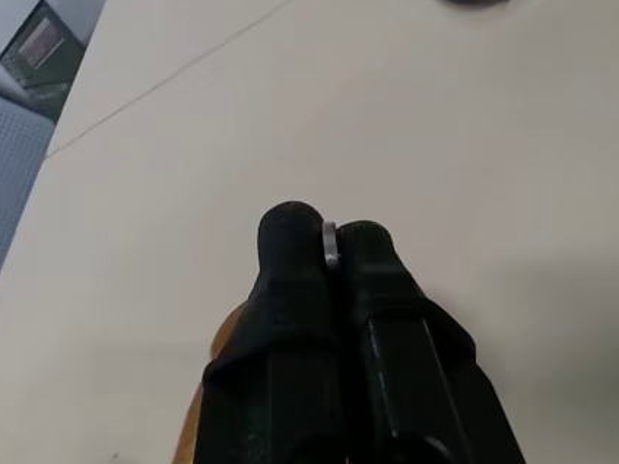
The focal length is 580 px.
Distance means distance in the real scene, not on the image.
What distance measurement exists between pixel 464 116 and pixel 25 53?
1178 mm

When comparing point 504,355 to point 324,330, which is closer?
point 324,330

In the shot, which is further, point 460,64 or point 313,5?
point 313,5

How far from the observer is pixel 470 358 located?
0.072m

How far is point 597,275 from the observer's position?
0.143 meters

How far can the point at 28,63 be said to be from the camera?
1155 millimetres

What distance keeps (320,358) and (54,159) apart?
64.0 centimetres

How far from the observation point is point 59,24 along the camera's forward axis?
0.982 meters

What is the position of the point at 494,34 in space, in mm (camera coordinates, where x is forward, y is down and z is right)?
(197, -67, 62)

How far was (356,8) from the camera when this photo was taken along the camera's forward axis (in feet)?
0.880

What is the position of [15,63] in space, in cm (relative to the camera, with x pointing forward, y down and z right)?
(118.2, -36.7, -64.1)

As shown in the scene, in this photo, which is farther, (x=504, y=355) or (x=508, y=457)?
(x=504, y=355)

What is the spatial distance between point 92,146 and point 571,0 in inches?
17.96

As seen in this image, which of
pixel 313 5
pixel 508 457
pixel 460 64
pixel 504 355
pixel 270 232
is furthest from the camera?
pixel 313 5

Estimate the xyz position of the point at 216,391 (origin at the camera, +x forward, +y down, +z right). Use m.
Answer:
(0.065, 0.018, -0.011)

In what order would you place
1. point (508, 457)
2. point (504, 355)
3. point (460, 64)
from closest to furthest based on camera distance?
1. point (508, 457)
2. point (504, 355)
3. point (460, 64)

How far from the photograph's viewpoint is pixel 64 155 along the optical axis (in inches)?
23.69

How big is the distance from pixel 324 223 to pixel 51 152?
63.3 centimetres

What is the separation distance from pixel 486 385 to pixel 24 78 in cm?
136.2

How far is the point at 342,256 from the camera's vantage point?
9.1 cm

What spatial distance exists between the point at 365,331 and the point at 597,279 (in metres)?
0.096

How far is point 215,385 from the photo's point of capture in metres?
0.066

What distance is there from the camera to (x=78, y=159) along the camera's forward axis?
0.555m
